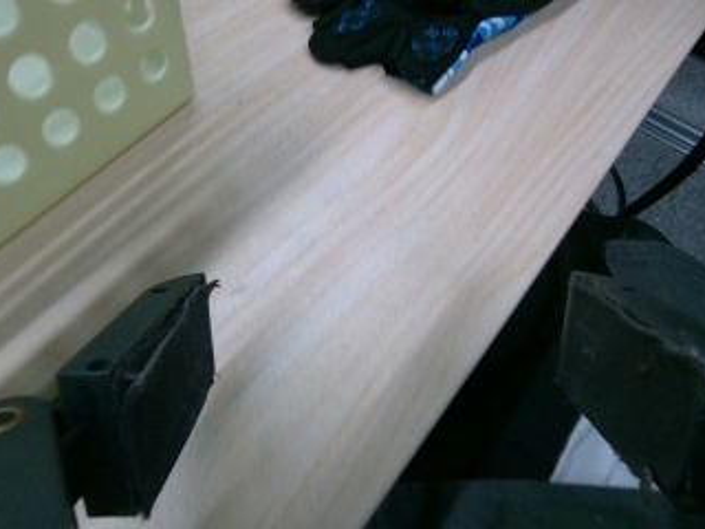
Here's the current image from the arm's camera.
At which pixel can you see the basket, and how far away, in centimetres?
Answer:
(18, 122), 10.6 centimeters
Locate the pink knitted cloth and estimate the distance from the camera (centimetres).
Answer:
No pink knitted cloth in view, so I can't say.
